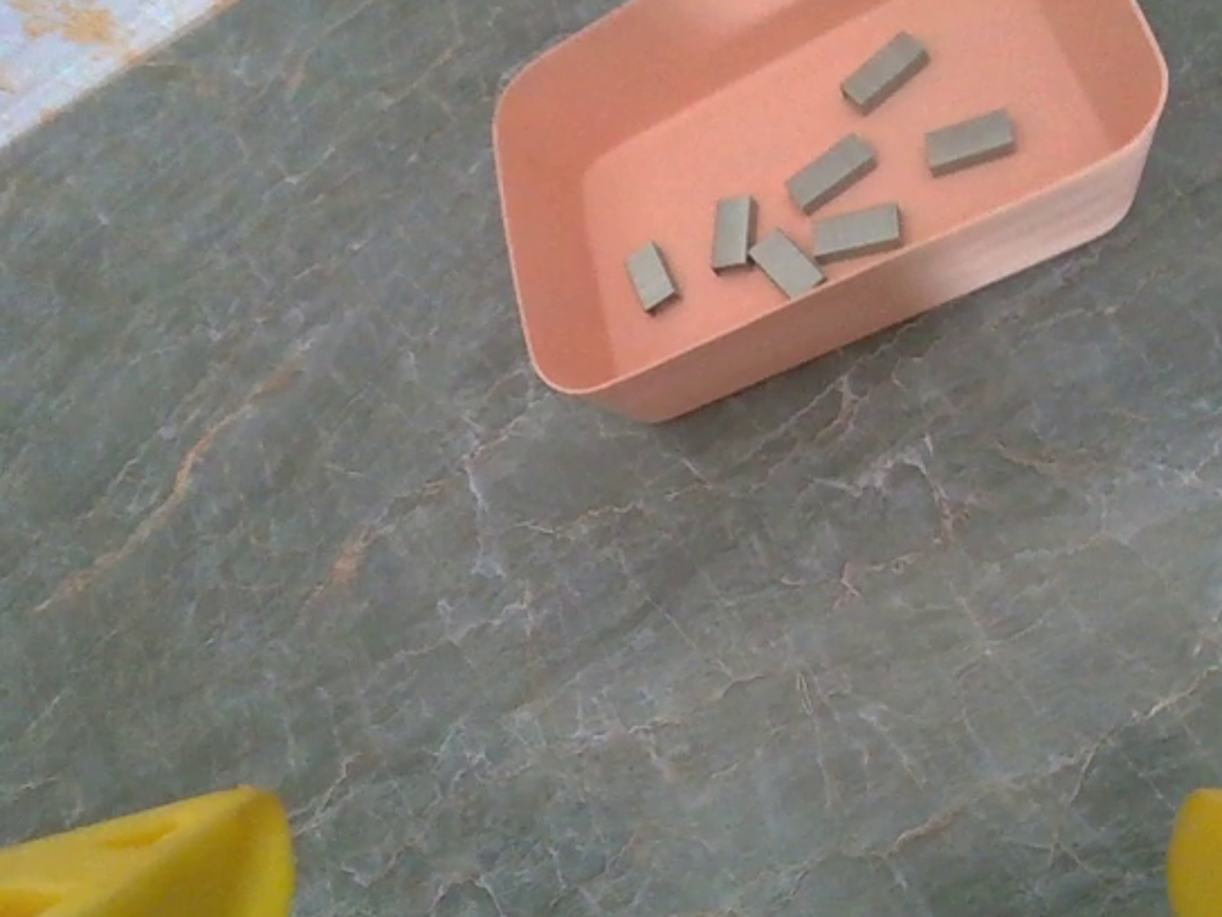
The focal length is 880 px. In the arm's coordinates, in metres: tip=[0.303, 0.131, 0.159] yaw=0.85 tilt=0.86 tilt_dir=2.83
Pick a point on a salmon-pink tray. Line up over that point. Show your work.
Salmon-pink tray: at (675, 387)
Spot straight below the gripper: (977, 808)
Offset right in the picture ≈ -0.072 m
Offset up in the picture ≈ 0.117 m
Picture right, in the arm's axes = (cos(yaw), sin(yaw)) = (cos(0.85), sin(0.85)) = (0.660, 0.751)
Picture up, in the arm's axes = (-sin(yaw), cos(yaw)) = (-0.751, 0.660)
Move = offset right × picture right + offset up × picture up = -0.072 × (0.660, 0.751) + 0.117 × (-0.751, 0.660) = (-0.135, 0.023) m
Target = tip + move = (0.303, 0.131) + (-0.135, 0.023) = (0.168, 0.154) m
Distance to move = √((-0.135)² + 0.023²) = 0.137 m
Already lined up (within 0.02 m)? 0.137 ≥ 0.02, so no
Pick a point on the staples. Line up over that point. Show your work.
Staples: at (830, 171)
Spot straight below the gripper: (977, 808)
Offset right in the picture ≈ -0.027 m
Offset up in the picture ≈ 0.192 m
Picture right, in the arm's axes = (cos(yaw), sin(yaw)) = (cos(0.85), sin(0.85)) = (0.660, 0.751)
Picture up, in the arm's axes = (-sin(yaw), cos(yaw)) = (-0.751, 0.660)
Move = offset right × picture right + offset up × picture up = -0.027 × (0.660, 0.751) + 0.192 × (-0.751, 0.660) = (-0.162, 0.106) m
Target = tip + move = (0.303, 0.131) + (-0.162, 0.106) = (0.141, 0.237) m
Distance to move = √((-0.162)² + 0.106²) = 0.194 m
Already lined up (within 0.02 m)? 0.194 ≥ 0.02, so no
